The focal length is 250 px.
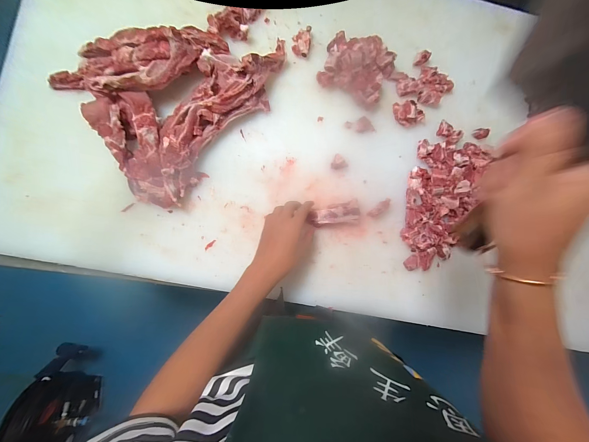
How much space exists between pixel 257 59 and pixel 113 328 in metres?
1.351

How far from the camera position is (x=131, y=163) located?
18.77 inches

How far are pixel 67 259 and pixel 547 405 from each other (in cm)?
70.9

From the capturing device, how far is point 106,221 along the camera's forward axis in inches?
19.40

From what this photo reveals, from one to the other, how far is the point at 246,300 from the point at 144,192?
0.299 metres

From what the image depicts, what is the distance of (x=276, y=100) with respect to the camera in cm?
53.9

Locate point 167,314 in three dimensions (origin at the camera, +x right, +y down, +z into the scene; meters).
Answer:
(-0.676, 0.500, 1.350)

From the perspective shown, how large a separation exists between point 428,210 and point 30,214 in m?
0.785

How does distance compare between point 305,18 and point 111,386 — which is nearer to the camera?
point 305,18

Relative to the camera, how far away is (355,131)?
0.556 metres

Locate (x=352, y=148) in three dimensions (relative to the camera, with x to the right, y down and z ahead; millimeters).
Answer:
(128, -160, 556)

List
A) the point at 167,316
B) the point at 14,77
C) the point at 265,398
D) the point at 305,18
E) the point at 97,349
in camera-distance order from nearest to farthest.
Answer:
the point at 265,398 → the point at 14,77 → the point at 305,18 → the point at 97,349 → the point at 167,316

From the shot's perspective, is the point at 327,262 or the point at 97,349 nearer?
the point at 327,262

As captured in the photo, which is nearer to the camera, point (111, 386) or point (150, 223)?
point (150, 223)

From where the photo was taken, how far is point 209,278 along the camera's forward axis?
516 millimetres

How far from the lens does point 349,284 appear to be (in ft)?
1.805

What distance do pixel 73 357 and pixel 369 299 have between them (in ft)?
3.963

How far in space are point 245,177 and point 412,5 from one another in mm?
535

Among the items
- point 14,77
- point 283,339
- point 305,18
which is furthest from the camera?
point 305,18

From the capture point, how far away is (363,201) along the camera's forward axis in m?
0.551

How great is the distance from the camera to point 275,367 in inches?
8.24

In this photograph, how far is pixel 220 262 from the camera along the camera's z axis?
521mm

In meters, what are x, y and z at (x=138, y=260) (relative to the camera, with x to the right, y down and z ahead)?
(-0.307, 0.078, 0.496)
